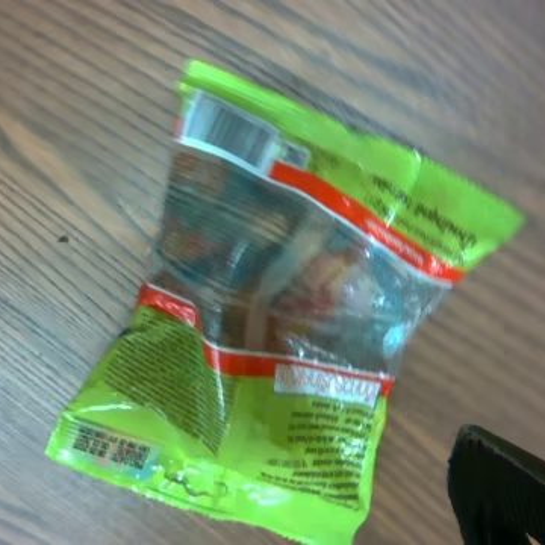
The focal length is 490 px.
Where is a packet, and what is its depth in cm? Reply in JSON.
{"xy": [326, 233], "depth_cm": 19.2}
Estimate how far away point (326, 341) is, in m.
0.202
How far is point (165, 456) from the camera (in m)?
0.178
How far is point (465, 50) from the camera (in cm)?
19.8
